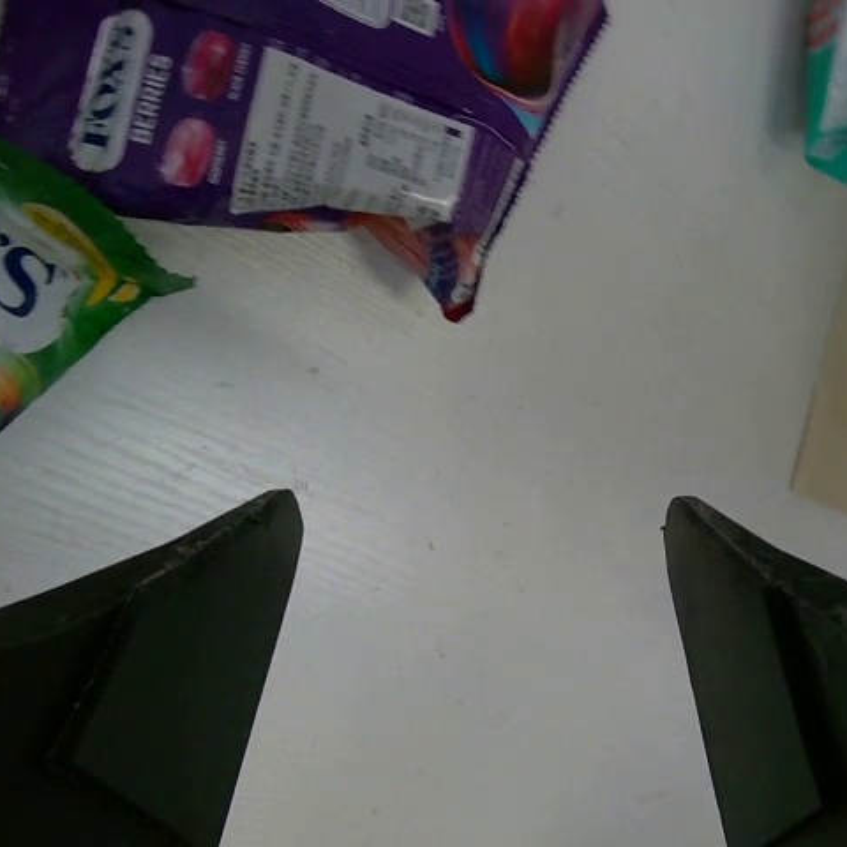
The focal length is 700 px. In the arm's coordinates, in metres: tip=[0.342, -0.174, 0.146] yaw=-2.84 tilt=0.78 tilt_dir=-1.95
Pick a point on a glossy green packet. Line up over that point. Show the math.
Glossy green packet: pixel (52, 272)
Spot straight below the gripper: (307, 385)
Error right in the picture ≈ -0.073 m
Error up in the picture ≈ 0.045 m
Picture right, in the arm's axes = (cos(yaw), sin(yaw)) = (cos(-2.84), sin(-2.84)) = (-0.955, -0.297)
Picture up, in the arm's axes = (-sin(yaw), cos(yaw)) = (0.297, -0.955)
Move = error right × picture right + error up × picture up = -0.073 × (-0.955, -0.297) + 0.045 × (0.297, -0.955) = (0.083, -0.021) m
Goal = tip + move = (0.342, -0.174) + (0.083, -0.021) = (0.425, -0.195) m
Distance to move = √(0.083² + (-0.021)²) = 0.086 m
Lined up to begin with (within 0.02 m)? 0.086 ≥ 0.02, so no
